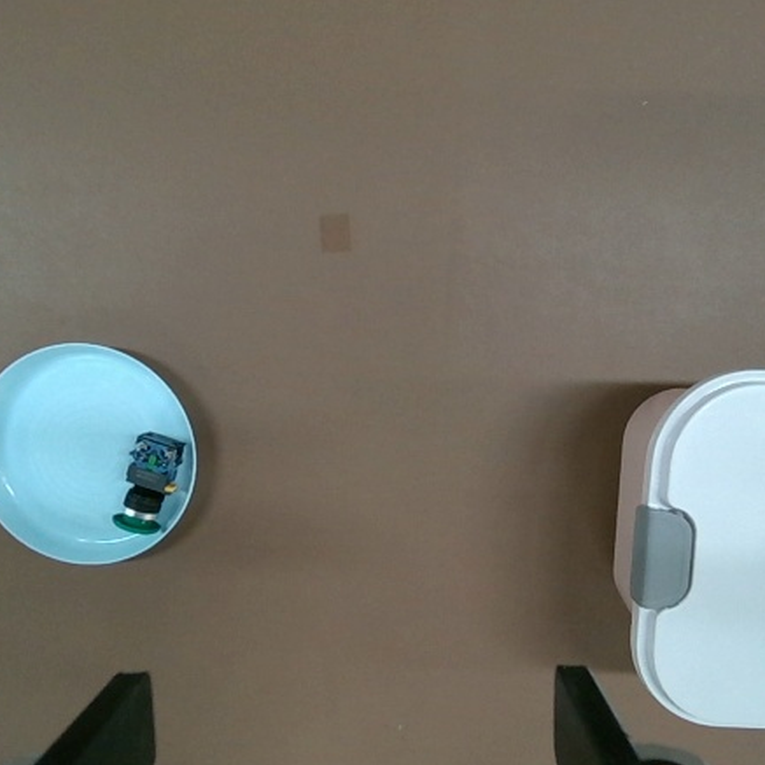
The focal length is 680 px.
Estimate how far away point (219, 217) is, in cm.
54.4
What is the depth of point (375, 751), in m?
0.612
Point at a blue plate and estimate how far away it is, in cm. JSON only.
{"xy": [37, 471], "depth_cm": 57.2}
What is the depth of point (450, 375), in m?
0.563
